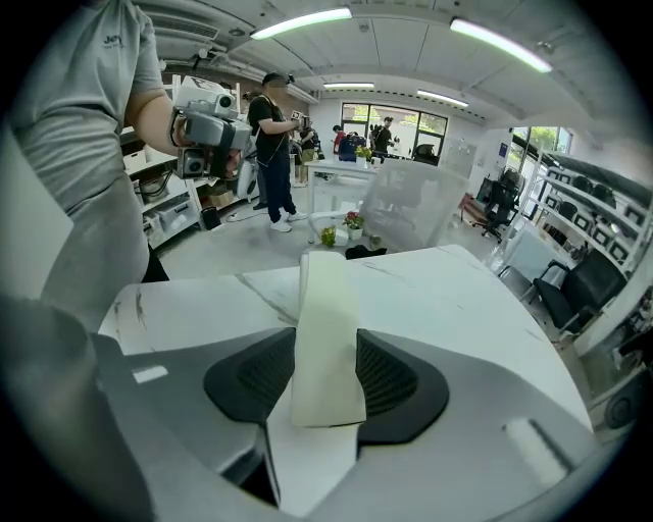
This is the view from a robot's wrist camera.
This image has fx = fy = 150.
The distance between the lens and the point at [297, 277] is 203 mm.
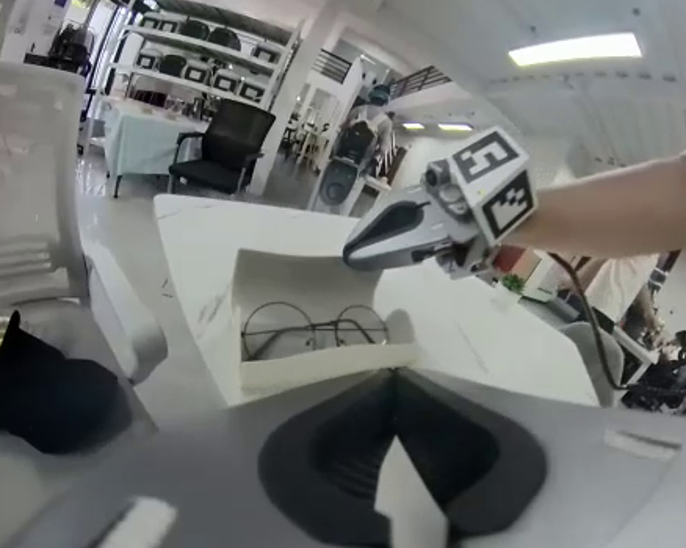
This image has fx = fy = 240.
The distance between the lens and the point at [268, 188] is 3331 mm.
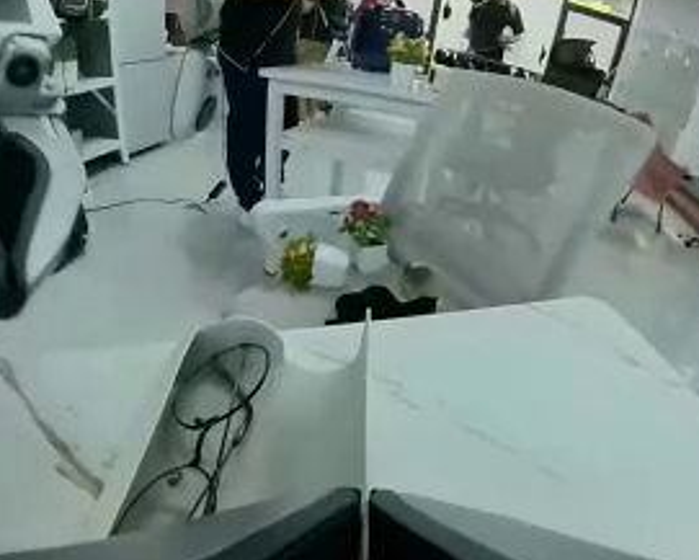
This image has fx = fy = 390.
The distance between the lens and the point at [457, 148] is 725 mm.
